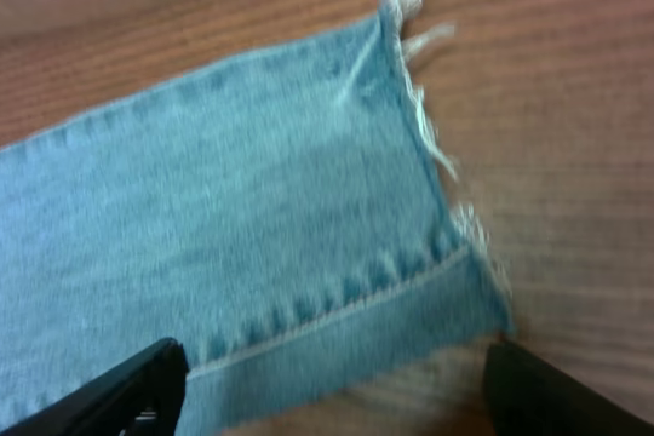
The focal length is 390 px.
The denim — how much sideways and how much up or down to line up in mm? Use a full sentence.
The end effector points straight at the denim after shifting 45 millimeters to the left and 7 millimeters up.
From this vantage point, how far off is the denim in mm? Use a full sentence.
The distance between the camera and the denim comes out to 153 millimeters.
